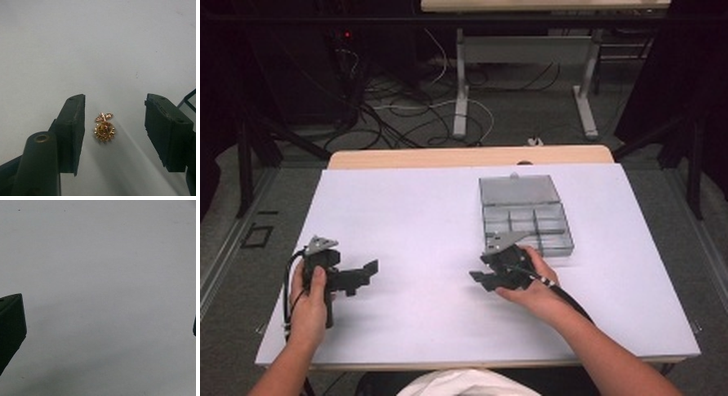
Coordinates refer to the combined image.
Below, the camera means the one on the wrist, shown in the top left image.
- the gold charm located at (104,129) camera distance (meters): 0.127
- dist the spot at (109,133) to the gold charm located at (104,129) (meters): 0.005
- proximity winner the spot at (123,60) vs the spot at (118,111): spot at (118,111)
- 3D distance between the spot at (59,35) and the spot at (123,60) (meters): 0.069
